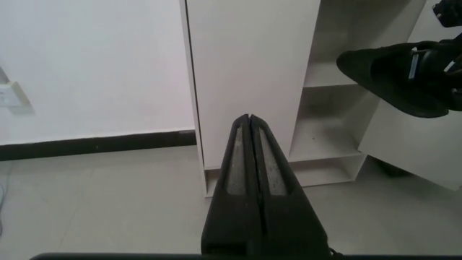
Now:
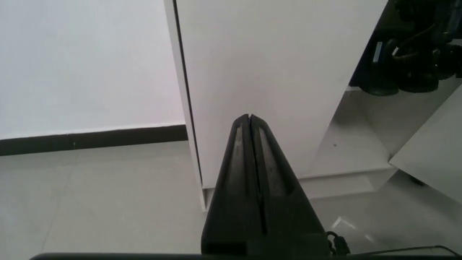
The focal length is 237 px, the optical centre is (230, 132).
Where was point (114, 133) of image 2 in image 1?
[131, 137]
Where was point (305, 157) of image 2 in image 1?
[285, 140]
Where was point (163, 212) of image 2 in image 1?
[172, 199]
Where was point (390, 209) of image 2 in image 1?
[364, 193]
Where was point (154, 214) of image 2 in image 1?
[164, 200]
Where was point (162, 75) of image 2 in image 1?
[173, 87]
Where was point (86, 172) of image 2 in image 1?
[106, 170]
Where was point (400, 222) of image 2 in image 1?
[373, 203]
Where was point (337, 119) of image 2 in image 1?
[314, 121]
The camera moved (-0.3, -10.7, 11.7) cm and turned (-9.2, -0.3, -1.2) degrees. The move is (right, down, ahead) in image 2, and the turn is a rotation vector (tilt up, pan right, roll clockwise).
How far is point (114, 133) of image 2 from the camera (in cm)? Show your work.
In image 1: (131, 137)
Lens distortion: small
With the camera's turn undone = (131, 137) rotated by (9.2, 0.3, 1.2) degrees = (132, 97)
Disparity in y = 97 - 133 = -36 px
Pixels from centre = 97 - 132 = -35 px
Depth = (focal length * move down - pixels from centre * move ahead) / disparity = (237 * (-10.7) - (-35) * 11.7) / (-36) = (-2535.9 - (-409.5)) / (-36) = -2126.4 / (-36) = 59.1 cm
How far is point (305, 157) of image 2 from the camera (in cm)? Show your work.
In image 1: (285, 140)
Lens distortion: small
With the camera's turn undone = (285, 140) rotated by (9.2, 0.3, 1.2) degrees = (287, 103)
Disparity in y = 103 - 157 = -54 px
Pixels from centre = 103 - 132 = -29 px
Depth = (focal length * move down - pixels from centre * move ahead) / disparity = (237 * (-10.7) - (-29) * 11.7) / (-54) = (-2535.9 - (-339.3)) / (-54) = -2196.6 / (-54) = 40.7 cm
